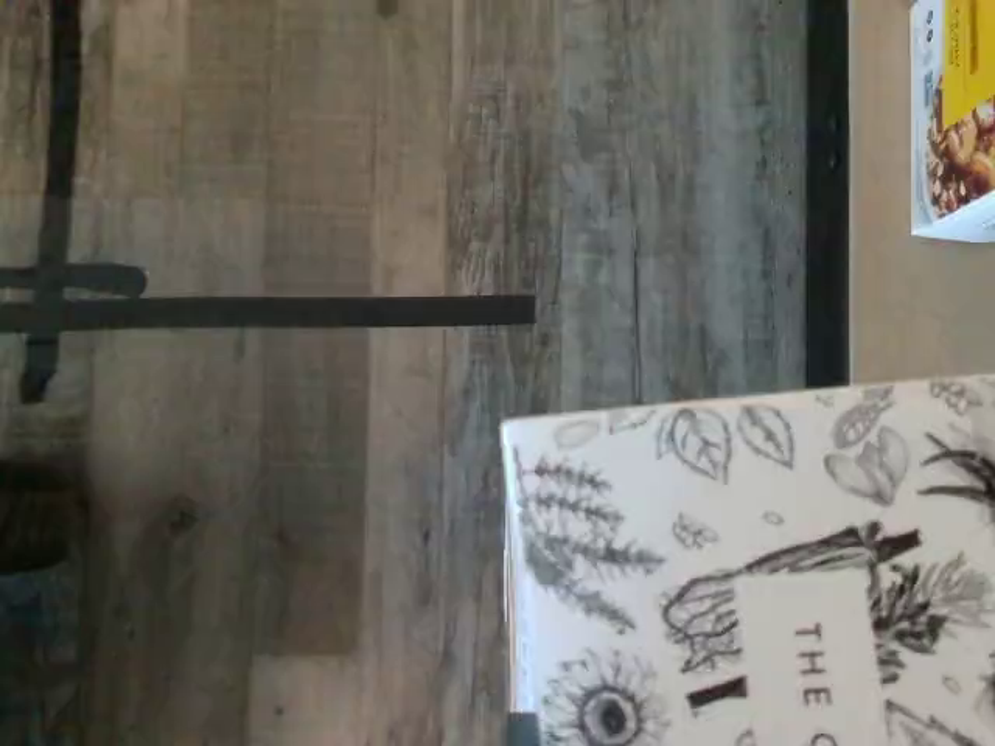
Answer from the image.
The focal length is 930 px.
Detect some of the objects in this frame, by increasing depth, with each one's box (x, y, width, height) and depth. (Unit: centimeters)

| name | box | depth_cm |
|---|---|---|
| white yellow food box | [911, 0, 84, 242] | 46.8 |
| black metal frame | [805, 0, 45, 387] | 56.8 |
| black metal frame | [0, 0, 535, 403] | 57.3 |

